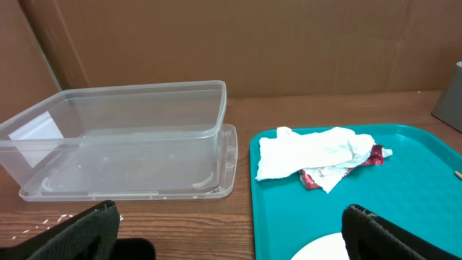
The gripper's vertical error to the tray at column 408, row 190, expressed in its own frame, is 13.1 cm down.
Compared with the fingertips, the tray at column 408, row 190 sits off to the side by 23.0 cm right.
